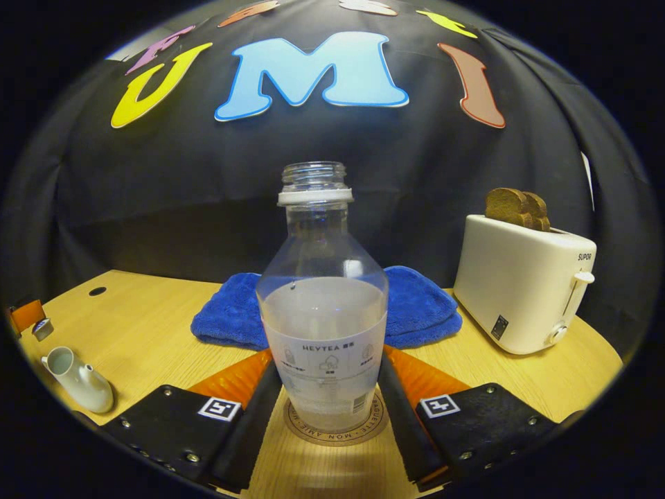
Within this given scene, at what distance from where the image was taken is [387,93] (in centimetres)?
28.8

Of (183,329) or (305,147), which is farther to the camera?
(305,147)

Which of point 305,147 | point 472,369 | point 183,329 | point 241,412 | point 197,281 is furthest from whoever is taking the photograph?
point 197,281

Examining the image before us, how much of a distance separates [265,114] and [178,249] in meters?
0.345

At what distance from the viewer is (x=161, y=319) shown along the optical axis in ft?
0.826

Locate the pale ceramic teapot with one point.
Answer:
(79, 381)

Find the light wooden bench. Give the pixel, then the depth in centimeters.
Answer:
(158, 312), 27.2 centimeters

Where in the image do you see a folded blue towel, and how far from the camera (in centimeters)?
(422,305), 25.4 centimeters

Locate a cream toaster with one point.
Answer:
(526, 291)

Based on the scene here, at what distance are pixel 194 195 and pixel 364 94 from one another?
1.208ft

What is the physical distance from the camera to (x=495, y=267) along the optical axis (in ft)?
0.736

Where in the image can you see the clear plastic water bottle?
(323, 305)

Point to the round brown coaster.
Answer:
(335, 431)

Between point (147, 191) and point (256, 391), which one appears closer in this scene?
point (256, 391)

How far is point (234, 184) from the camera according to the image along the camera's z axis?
0.337 m

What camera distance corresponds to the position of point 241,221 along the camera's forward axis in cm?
35.9

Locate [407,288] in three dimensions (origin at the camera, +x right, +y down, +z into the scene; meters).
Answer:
(0.106, 0.062, 0.294)

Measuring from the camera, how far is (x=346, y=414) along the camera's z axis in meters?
0.097

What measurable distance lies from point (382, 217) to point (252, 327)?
27.0 centimetres

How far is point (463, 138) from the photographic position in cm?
31.4

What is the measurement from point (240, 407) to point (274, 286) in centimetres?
6.1

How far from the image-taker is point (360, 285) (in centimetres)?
8.5

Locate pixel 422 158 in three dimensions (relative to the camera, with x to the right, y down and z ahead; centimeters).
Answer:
(15.3, -17.5, 32.3)
